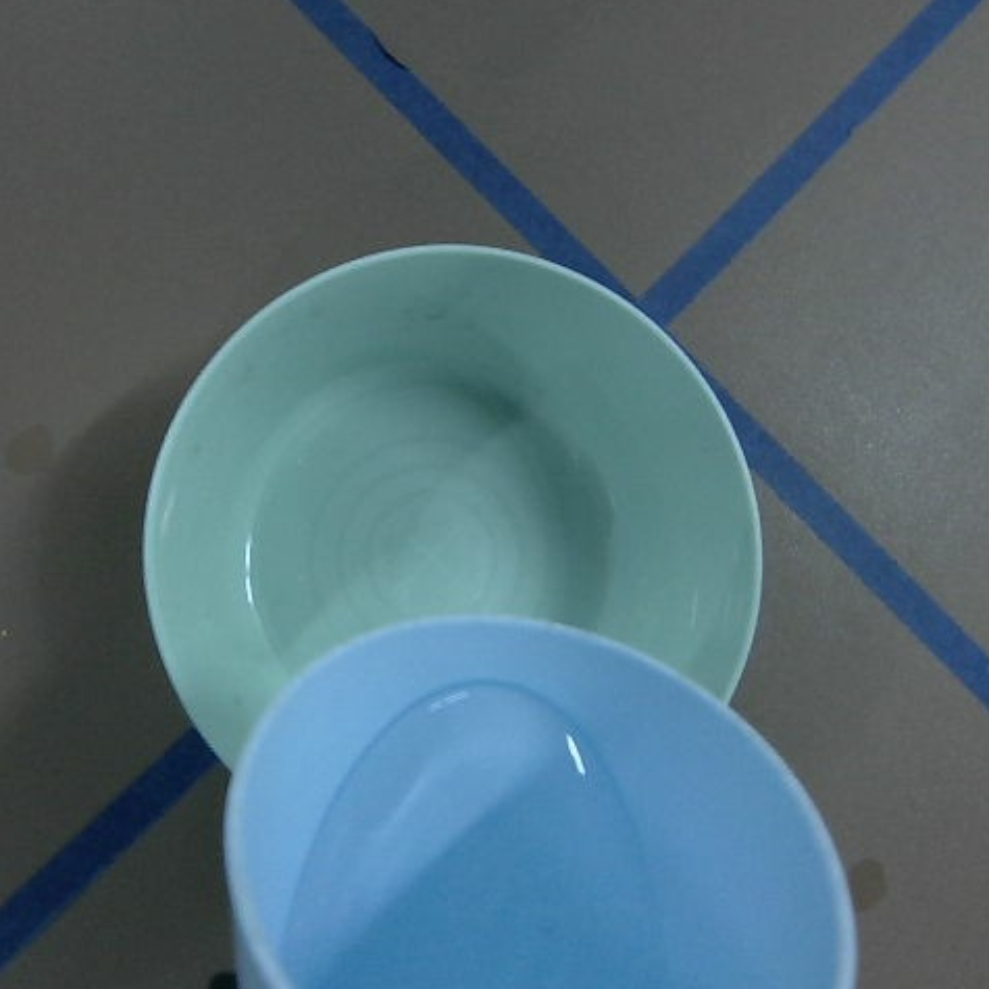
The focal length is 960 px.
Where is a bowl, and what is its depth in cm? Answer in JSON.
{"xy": [446, 427], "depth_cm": 22.9}
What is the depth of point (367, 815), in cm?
15.4
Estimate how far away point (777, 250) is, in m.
0.248
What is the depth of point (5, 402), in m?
0.223
